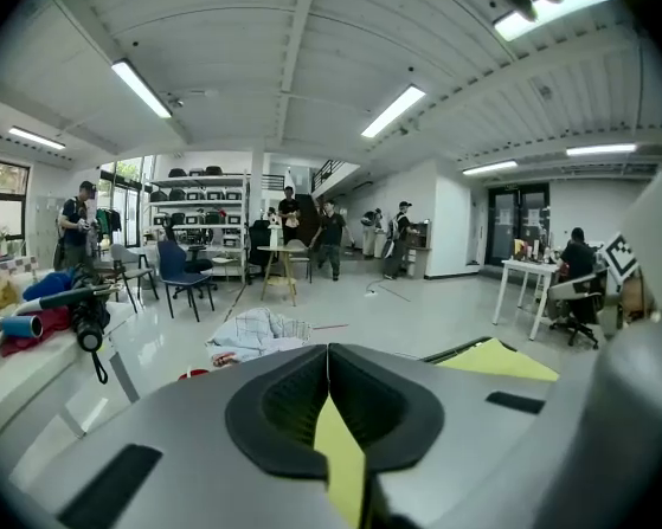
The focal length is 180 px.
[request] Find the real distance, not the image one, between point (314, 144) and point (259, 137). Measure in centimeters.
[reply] 112
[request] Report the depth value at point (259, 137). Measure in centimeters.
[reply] 290
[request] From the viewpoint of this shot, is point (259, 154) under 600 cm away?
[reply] yes
